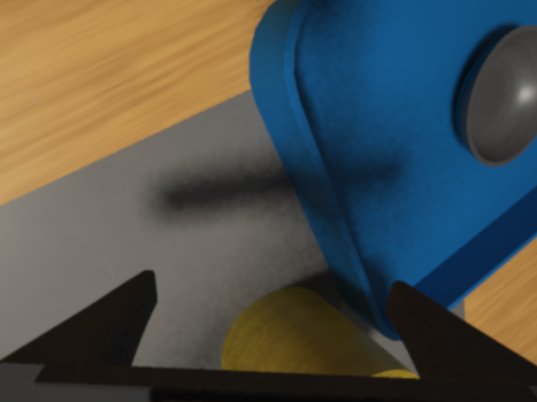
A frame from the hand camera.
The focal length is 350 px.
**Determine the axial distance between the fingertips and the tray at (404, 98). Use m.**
The tray at (404, 98): 0.127m.

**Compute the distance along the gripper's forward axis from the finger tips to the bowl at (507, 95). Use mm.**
Looks like 160mm.

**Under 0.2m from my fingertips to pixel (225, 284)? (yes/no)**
yes

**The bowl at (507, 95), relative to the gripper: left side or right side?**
Right!

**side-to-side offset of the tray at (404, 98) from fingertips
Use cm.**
8.2cm right, roughly.

